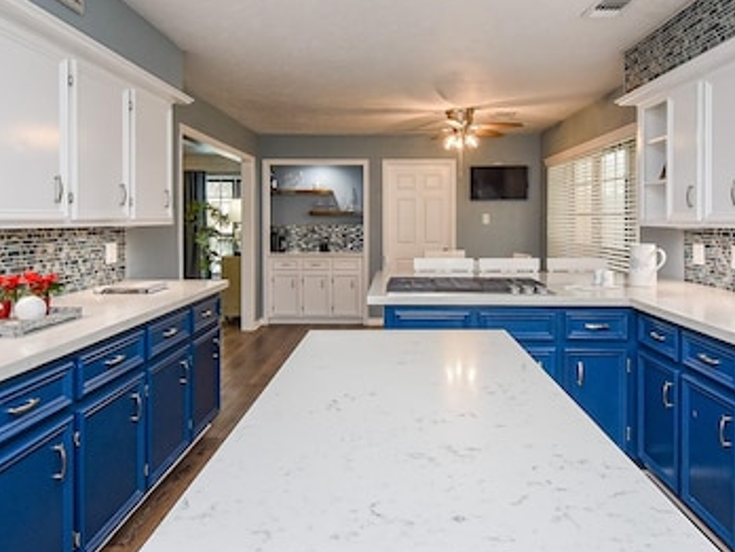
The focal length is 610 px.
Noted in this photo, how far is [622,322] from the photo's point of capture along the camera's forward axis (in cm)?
329

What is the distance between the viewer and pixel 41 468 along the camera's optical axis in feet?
6.77

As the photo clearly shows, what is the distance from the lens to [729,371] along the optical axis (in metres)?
2.33

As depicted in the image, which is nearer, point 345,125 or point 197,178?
point 345,125

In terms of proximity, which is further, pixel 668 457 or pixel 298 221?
pixel 298 221

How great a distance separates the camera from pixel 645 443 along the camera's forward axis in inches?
127

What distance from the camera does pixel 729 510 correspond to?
2.40 meters

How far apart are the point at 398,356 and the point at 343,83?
3.77 metres

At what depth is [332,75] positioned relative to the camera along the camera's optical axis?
4.77 metres

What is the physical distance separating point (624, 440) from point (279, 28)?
308 centimetres

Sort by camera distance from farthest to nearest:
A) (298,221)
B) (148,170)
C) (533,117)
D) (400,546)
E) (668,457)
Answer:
(298,221) > (533,117) > (148,170) > (668,457) > (400,546)

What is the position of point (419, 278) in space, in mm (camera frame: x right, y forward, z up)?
(361, 4158, -4)

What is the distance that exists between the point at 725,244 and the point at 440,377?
8.51 feet

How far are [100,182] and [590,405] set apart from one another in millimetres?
2791

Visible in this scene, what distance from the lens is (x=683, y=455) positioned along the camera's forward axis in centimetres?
280

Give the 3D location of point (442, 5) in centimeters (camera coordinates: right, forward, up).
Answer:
(41, 318, 146)

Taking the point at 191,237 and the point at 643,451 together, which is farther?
the point at 191,237

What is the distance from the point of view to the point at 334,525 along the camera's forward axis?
0.84 meters

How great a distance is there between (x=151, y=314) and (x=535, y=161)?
6.27m

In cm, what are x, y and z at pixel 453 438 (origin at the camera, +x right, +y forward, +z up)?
(16, 115, -30)

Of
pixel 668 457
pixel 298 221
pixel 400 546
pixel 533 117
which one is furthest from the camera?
pixel 298 221

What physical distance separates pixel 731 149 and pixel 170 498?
3.18m

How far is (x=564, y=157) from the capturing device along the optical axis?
6720 millimetres
